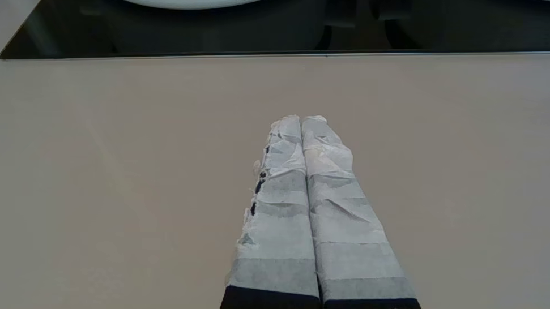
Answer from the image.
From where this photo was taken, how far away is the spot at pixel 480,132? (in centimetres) 29.6 centimetres
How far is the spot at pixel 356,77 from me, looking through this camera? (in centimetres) 33.8 centimetres
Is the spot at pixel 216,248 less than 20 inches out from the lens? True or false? true
